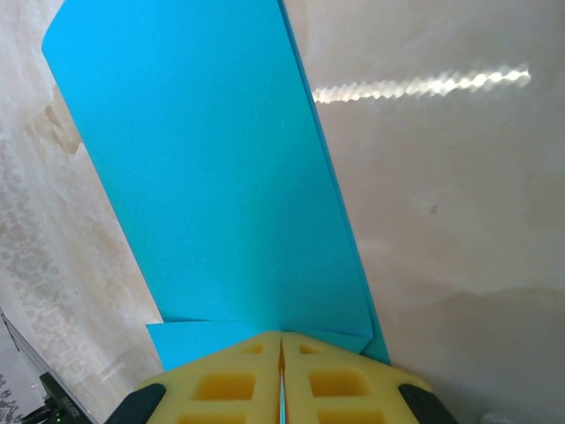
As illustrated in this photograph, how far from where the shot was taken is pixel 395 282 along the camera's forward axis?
0.211 ft

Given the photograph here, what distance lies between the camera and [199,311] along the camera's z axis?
4.63 inches

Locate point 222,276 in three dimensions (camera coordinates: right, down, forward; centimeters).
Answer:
(-1.7, 1.8, 10.1)

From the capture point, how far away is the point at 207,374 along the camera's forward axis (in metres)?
0.068

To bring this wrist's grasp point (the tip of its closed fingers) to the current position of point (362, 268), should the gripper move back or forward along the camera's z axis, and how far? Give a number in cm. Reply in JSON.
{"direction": "back", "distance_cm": 2.5}

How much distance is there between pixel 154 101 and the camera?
0.308ft

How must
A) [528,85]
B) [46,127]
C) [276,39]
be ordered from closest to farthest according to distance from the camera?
[528,85], [276,39], [46,127]

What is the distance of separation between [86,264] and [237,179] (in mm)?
139

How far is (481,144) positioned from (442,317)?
0.031 meters

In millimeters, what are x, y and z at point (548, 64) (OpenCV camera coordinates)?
(32, -18, 41)

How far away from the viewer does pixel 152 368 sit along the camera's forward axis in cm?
17.2

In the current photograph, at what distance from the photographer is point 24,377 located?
0.614 meters

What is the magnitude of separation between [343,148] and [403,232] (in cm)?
1.8

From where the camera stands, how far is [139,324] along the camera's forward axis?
0.161 metres

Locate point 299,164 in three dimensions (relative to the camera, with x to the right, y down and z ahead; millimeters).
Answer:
(3, -10, 70)

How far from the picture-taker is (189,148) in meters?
0.092

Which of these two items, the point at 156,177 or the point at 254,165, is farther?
the point at 156,177

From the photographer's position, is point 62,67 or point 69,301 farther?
point 69,301

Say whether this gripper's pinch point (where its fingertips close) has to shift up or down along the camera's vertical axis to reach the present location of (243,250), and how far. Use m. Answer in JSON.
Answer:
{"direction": "up", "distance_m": 0.026}

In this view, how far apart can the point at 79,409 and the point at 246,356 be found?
40.1 centimetres

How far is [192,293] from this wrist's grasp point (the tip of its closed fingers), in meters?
0.040

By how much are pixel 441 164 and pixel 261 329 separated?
0.220 feet

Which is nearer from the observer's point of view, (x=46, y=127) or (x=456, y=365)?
(x=456, y=365)

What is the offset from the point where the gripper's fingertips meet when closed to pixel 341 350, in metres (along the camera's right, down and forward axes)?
(0.012, -0.006, -0.017)

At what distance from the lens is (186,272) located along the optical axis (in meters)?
0.114

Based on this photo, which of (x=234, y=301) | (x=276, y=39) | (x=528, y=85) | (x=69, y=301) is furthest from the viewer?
(x=69, y=301)

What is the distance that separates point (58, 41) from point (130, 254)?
7.9cm
